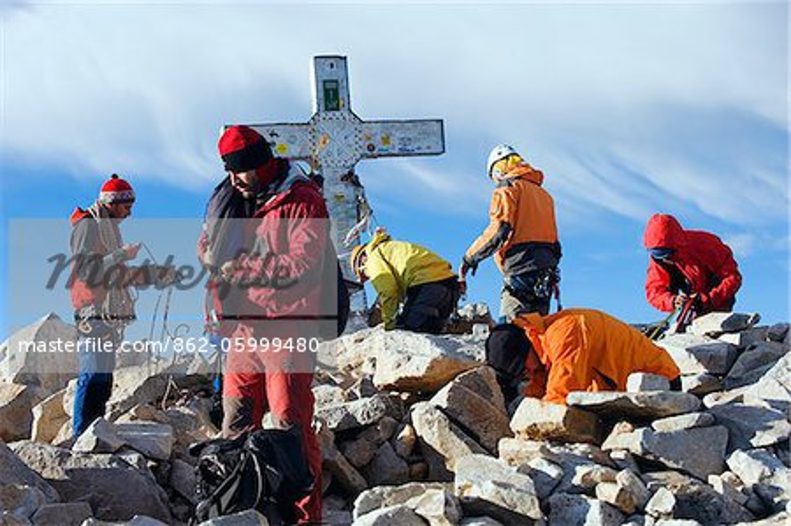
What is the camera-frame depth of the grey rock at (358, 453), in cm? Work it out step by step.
Edge pixels: (343, 442), (369, 462)
Actual span across the line of sight ≈ 21.1 cm
Span in pixels = √((369 − 343)² + (462 − 442)²) = 33 px
Focal length ≈ 1130 px
Depth = focal length × actual span ÷ span in pixels = 1130 × 21.1 ÷ 33 = 722.5 cm
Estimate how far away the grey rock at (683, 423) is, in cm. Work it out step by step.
Edge pixels: (651, 426), (713, 417)
Actual span across the line of sight ≈ 37.3 cm
Span in pixels = √((713 − 651)² + (426 − 417)²) = 63 px
Depth = focal length × actual span ÷ span in pixels = 1130 × 37.3 ÷ 63 = 669.0 cm
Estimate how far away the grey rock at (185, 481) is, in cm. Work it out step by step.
Edge pixels: (174, 459), (195, 502)
Actual span across the line of sight ≈ 29.2 cm
Span in pixels = √((195 − 174)² + (502 − 459)²) = 48 px
Depth = focal length × actual span ÷ span in pixels = 1130 × 29.2 ÷ 48 = 687.4 cm
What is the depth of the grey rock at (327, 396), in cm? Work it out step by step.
Edge pixels: (314, 398), (345, 391)
Actual span across the line of sight ≈ 23.2 cm
Span in pixels = √((345 − 314)² + (398 − 391)²) = 32 px
Depth = focal length × actual span ÷ span in pixels = 1130 × 23.2 ÷ 32 = 819.2 cm
